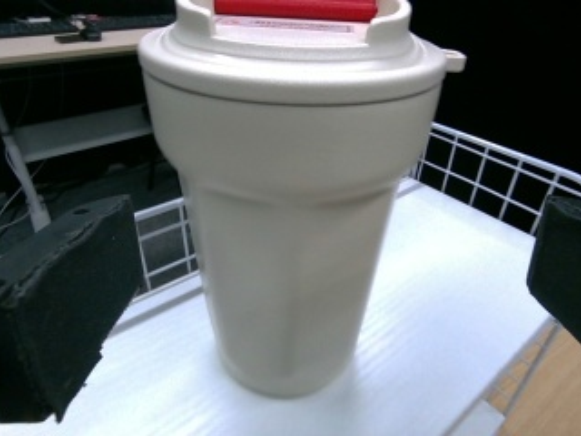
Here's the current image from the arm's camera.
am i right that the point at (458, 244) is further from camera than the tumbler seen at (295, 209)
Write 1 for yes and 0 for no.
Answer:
1
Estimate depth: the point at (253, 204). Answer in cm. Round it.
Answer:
11 cm
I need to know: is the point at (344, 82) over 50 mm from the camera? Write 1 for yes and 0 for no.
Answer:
1
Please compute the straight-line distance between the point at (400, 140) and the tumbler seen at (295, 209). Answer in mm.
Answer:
34 mm
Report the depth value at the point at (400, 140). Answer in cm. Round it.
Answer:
10 cm
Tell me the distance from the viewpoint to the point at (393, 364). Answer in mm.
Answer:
188 mm
